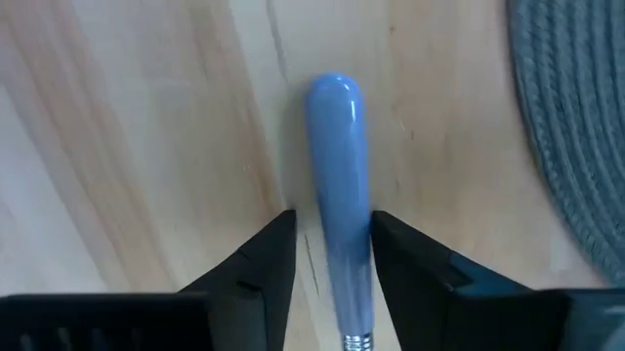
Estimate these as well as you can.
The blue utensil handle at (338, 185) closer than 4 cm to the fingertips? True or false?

True.

